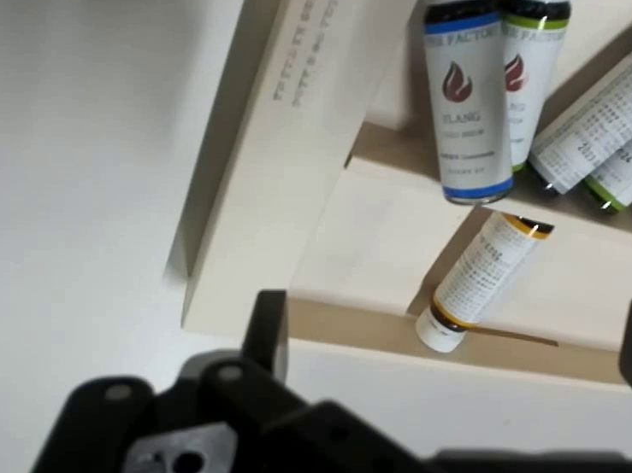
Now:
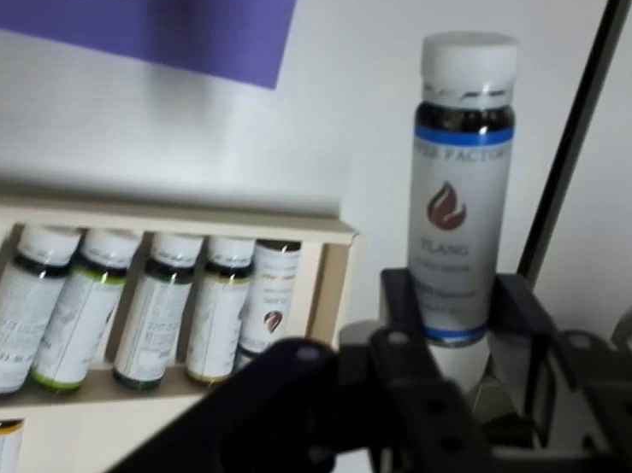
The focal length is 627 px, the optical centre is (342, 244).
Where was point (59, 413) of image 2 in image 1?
[586, 231]
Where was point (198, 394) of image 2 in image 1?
out of view
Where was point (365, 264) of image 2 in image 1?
out of view
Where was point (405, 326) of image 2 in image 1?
on the gripper
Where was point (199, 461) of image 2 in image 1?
on the gripper
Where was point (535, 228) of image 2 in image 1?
out of view
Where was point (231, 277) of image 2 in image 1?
out of view
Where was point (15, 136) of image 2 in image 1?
out of view
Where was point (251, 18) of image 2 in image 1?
out of view
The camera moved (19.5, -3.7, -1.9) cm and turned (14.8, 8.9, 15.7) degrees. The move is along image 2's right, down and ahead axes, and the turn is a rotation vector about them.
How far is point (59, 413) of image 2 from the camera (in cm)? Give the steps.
Match in image 1: (586, 231)
Lens distortion: small
With the camera's turn undone = (586, 231) rotated by (-14.8, -8.9, -15.7) degrees = (493, 339)
Parallax in x = 493 - 59 = 434 px
Pixels from centre = 493 - 342 = 151 px
Depth = (focal length × move right - pixels from centre × move ahead) / parallax = (627 × 19.5 - 151 × (-1.9)) / 434 = (12226.5 - (-286.9)) / 434 = 12513.4 / 434 = 28.8 cm
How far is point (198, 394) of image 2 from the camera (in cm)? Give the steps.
Match in image 1: out of view, so can't triangulate
Estimated depth ≈ 31.6 cm
